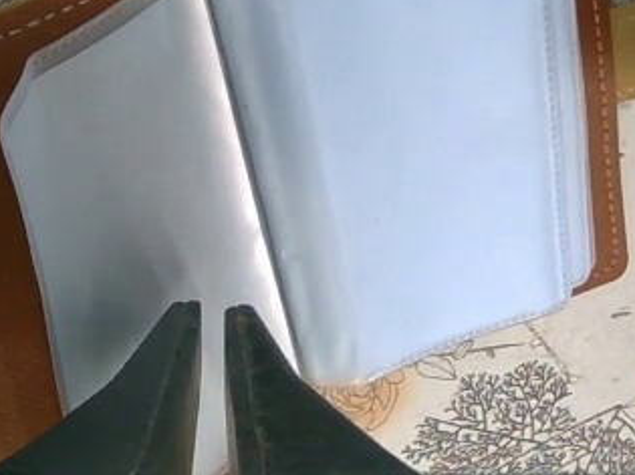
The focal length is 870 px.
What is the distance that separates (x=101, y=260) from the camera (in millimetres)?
143

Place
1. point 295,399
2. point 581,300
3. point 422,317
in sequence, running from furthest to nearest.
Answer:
1. point 581,300
2. point 422,317
3. point 295,399

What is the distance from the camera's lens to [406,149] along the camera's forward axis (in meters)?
0.17

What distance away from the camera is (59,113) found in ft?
0.43

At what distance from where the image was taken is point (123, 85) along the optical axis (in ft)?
0.46

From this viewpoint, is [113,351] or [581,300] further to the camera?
[581,300]

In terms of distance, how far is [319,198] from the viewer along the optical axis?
167mm

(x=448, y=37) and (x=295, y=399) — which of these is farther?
(x=448, y=37)

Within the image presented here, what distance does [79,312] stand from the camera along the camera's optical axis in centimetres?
14.4

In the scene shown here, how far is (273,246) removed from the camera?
0.564 feet

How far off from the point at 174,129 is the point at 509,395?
118mm

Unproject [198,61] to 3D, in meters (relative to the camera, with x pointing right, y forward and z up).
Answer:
(-0.021, 0.151, 0.031)

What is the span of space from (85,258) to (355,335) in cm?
6.3

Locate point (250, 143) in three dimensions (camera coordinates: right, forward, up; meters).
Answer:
(-0.013, 0.161, 0.018)

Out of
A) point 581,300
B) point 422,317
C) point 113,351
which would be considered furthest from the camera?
point 581,300

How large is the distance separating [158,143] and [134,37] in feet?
0.06

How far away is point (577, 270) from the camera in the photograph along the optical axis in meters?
0.20

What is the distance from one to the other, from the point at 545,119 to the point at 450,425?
83 millimetres

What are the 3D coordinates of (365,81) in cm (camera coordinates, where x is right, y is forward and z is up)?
(0.8, 16.1, 2.9)

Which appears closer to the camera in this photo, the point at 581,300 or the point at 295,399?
the point at 295,399

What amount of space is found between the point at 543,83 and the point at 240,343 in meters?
0.09

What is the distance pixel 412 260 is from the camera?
0.586 feet
